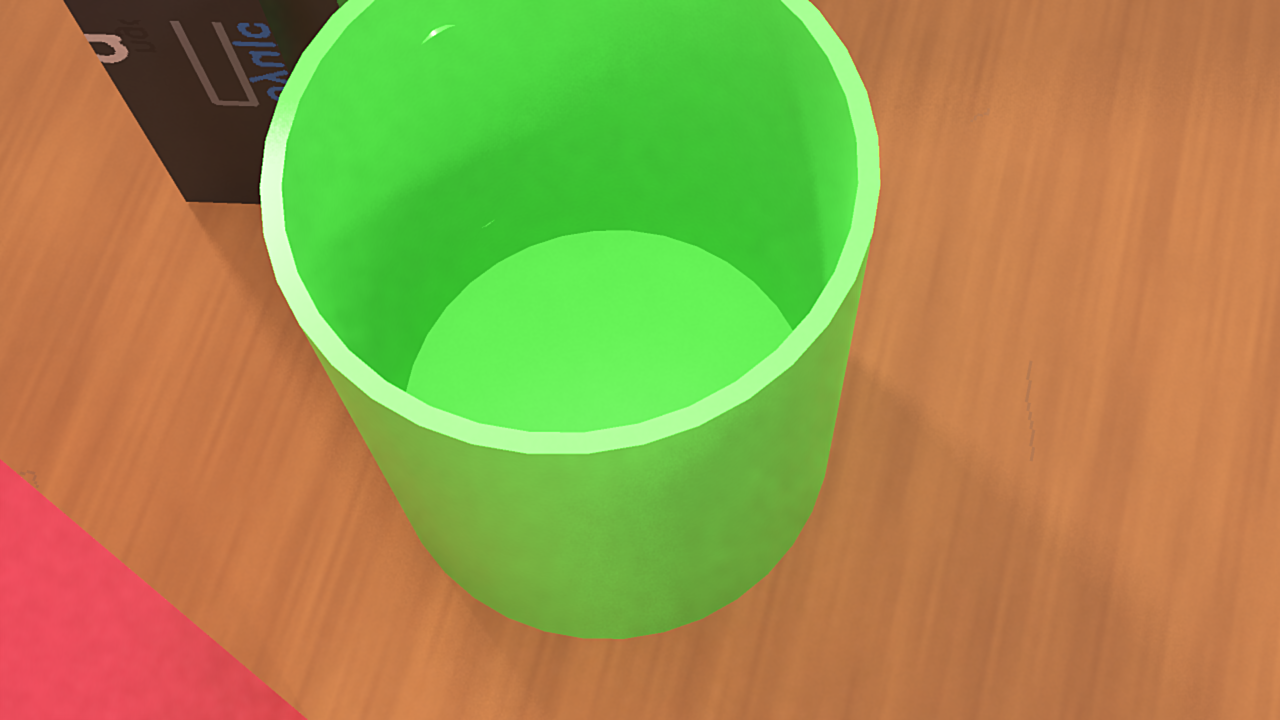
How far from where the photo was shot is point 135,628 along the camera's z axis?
0.22 m

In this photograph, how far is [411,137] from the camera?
28.1cm

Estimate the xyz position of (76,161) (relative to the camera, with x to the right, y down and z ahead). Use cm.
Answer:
(-12.2, -4.3, 35.7)

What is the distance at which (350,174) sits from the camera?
0.878 ft

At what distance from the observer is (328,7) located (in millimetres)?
328

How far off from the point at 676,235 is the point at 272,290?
0.277 feet

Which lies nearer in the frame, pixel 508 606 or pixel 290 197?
pixel 290 197

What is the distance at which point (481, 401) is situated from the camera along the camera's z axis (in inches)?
12.90

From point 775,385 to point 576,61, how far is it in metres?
0.09

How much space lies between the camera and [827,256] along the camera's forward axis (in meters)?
0.28

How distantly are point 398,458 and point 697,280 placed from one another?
106 millimetres

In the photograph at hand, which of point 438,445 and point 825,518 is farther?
point 825,518

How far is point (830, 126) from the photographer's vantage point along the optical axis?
0.25 metres

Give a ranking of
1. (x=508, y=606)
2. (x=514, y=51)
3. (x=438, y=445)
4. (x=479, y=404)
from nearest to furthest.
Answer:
(x=438, y=445) < (x=514, y=51) < (x=508, y=606) < (x=479, y=404)

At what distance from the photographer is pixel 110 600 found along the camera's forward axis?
0.21 metres

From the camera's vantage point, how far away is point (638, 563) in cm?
26.7

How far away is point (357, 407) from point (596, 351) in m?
0.10

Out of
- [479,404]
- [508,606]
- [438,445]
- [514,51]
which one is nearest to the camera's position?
[438,445]

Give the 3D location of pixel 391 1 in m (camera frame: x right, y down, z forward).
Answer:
(-0.037, -0.054, 0.249)

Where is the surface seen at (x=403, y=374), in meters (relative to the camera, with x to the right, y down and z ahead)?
(-0.046, 0.003, 0.325)

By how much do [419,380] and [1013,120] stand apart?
137 millimetres

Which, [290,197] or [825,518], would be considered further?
[825,518]
